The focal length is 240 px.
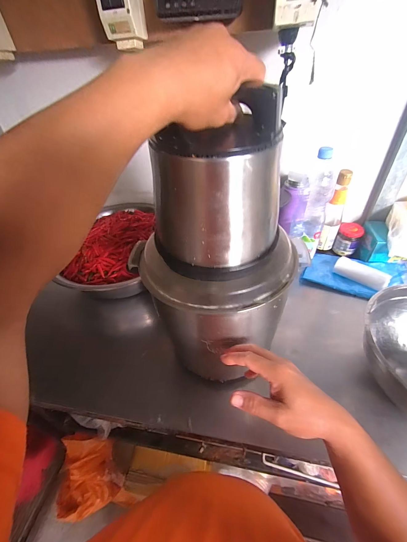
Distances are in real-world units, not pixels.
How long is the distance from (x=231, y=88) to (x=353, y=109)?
657 millimetres

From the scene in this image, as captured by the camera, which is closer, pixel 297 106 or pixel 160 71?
pixel 160 71

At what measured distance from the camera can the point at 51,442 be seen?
1.194 m

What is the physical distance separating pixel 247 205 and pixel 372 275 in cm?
54.6

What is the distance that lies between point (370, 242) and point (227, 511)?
0.720 meters

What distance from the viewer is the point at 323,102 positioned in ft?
2.342

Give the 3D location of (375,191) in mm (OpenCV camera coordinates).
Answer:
(504, -234, 716)

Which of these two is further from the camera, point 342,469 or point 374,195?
point 374,195

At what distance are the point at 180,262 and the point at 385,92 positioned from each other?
2.335 feet

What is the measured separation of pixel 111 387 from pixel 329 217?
89.5cm

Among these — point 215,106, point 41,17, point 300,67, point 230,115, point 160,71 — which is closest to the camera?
point 160,71

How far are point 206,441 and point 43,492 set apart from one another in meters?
1.044

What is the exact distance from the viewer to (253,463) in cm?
72.2

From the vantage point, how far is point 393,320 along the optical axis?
1.765 feet

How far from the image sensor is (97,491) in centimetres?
86.3

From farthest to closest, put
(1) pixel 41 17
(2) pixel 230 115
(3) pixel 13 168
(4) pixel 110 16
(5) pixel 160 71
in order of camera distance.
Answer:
(1) pixel 41 17 > (4) pixel 110 16 > (2) pixel 230 115 > (5) pixel 160 71 > (3) pixel 13 168

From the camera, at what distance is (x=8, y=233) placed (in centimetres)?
16.0

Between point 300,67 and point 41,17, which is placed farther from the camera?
point 300,67

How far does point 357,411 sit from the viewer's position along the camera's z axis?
47.0cm

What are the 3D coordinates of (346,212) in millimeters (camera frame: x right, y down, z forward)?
(470, -193, 806)

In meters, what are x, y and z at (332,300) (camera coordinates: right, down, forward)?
(0.385, 0.088, 0.728)

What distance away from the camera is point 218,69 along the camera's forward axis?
0.210 metres

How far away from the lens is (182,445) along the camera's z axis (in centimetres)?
78.3
